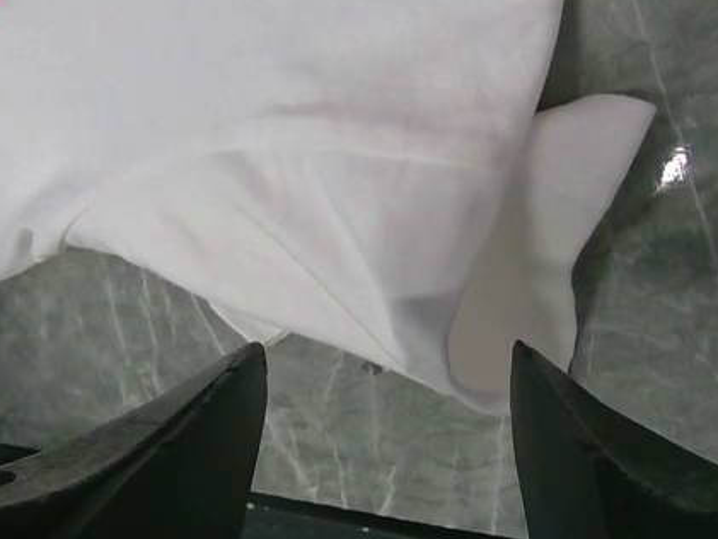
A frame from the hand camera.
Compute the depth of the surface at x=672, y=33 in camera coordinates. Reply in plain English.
The surface at x=672, y=33 is at a depth of 14cm.

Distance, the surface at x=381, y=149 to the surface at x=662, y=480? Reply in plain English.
The 3D distance between the surface at x=381, y=149 and the surface at x=662, y=480 comes to 13cm.

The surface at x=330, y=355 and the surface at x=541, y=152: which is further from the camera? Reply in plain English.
From the camera's viewpoint, the farther of the surface at x=330, y=355 and the surface at x=541, y=152 is the surface at x=330, y=355.

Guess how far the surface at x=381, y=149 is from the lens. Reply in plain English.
Seen from the camera, the surface at x=381, y=149 lies at a depth of 18cm.

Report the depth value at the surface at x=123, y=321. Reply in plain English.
The surface at x=123, y=321 is at a depth of 34cm.

